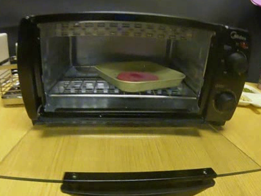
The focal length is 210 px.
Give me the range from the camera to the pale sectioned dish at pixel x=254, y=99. 16.1 inches
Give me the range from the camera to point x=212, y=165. 8.7 inches
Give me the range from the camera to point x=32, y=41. 9.1 inches
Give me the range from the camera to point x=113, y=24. 9.3 inches
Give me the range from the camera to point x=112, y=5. 21.8 inches
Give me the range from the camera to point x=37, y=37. 9.2 inches
